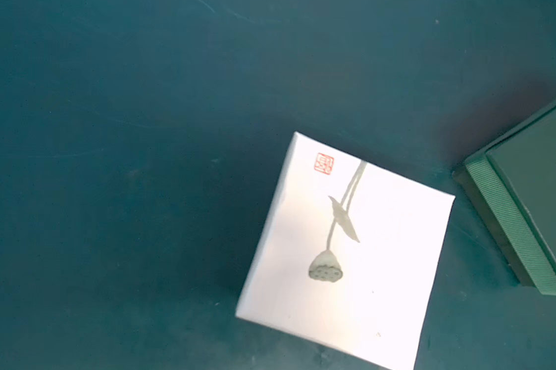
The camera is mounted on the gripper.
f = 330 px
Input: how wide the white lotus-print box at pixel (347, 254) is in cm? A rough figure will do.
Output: 9
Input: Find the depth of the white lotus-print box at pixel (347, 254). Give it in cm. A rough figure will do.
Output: 16
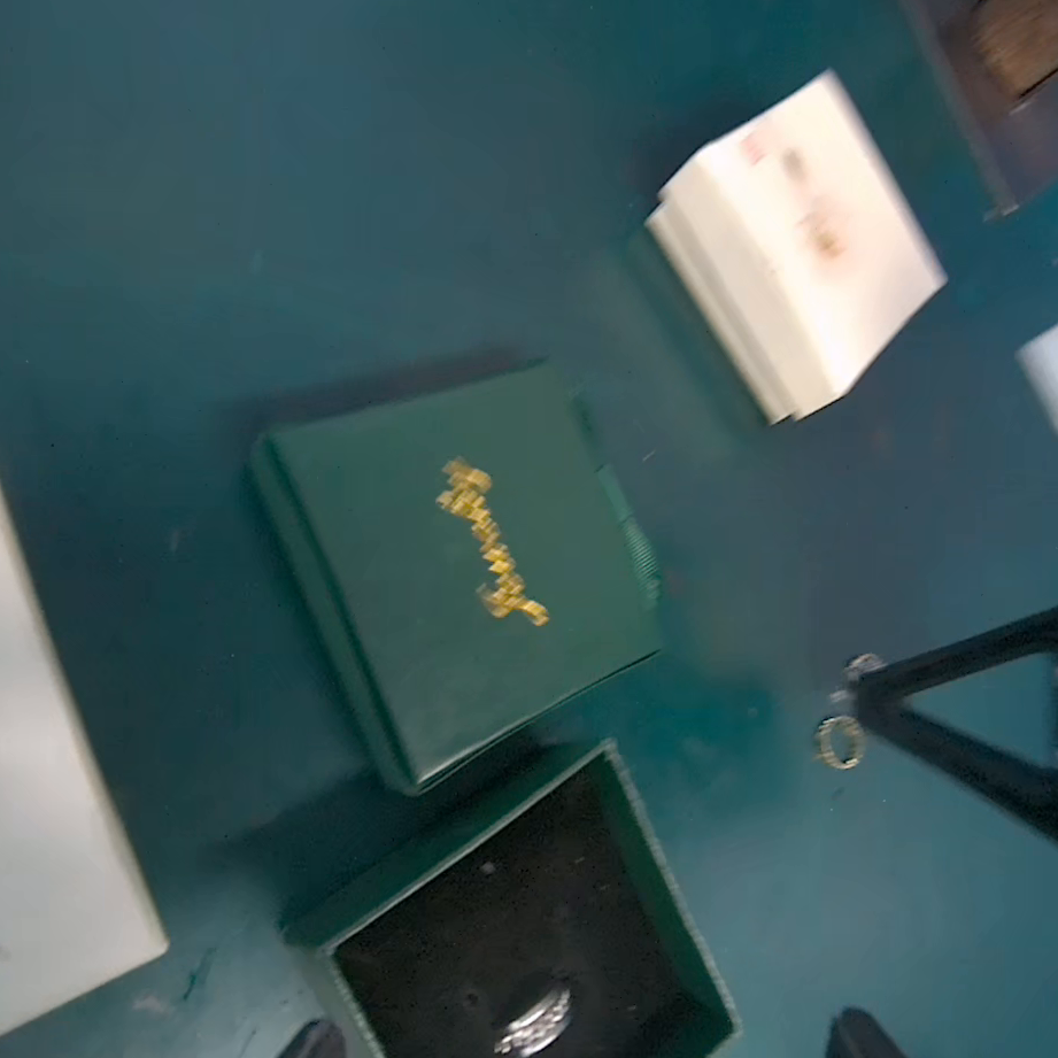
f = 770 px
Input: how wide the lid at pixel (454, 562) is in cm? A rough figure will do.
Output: 9
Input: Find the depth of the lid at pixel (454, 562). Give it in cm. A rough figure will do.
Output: 18
